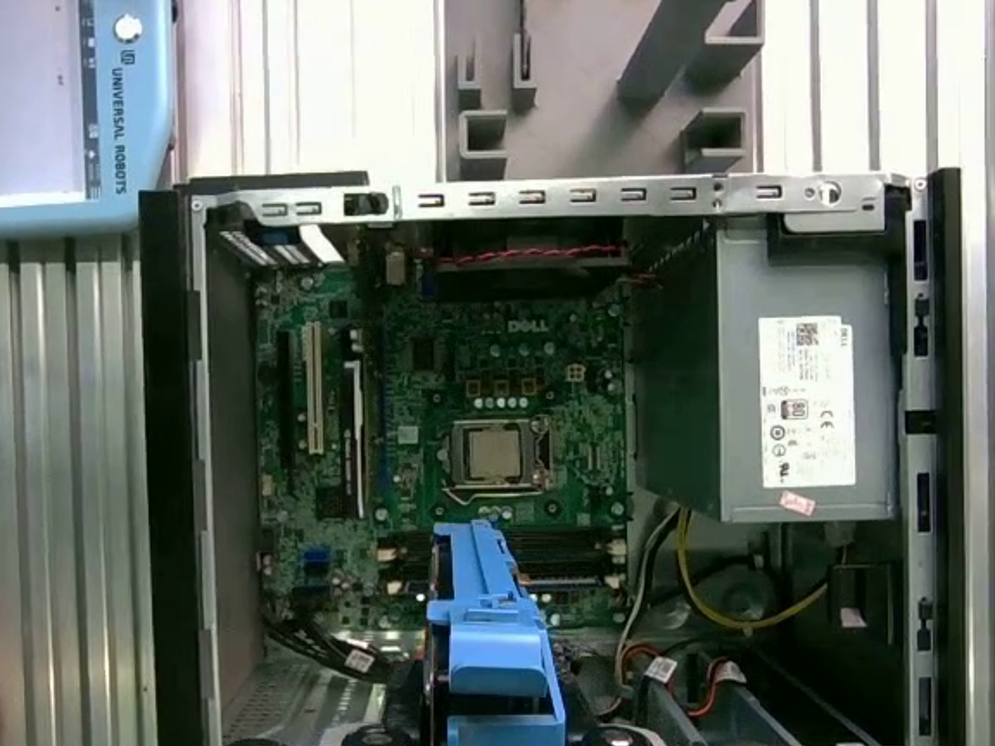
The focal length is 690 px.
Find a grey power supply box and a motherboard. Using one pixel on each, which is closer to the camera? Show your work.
Grey power supply box: pixel (762, 349), depth: about 31.1 cm
Motherboard: pixel (417, 410), depth: about 45.4 cm
Compare the depths: 31.1 < 45.4
Closer to the camera: grey power supply box
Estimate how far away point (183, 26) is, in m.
0.46
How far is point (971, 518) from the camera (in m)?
0.30
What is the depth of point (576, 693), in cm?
13.6
